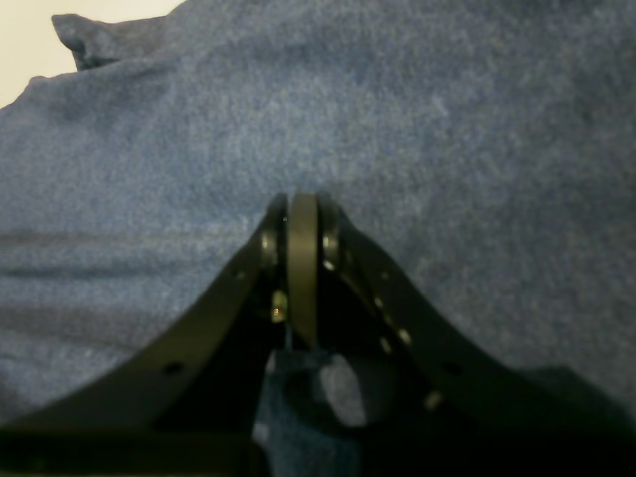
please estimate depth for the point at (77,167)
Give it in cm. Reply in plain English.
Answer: Along the camera's viewing axis, the point at (77,167) is 18.9 cm out.
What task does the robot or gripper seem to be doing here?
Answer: It seems to be handling or folding a piece of cloth.
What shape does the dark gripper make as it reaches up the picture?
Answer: A triangle narrowing towards the top
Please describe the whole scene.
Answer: A dark gripper reaches in from the bottom of the view, over a rumpled blue-grey cloth that fills most of the picture. The cloth has some folds on the left and near the gripper. A small patch of a pale surface shows in the top left corner.
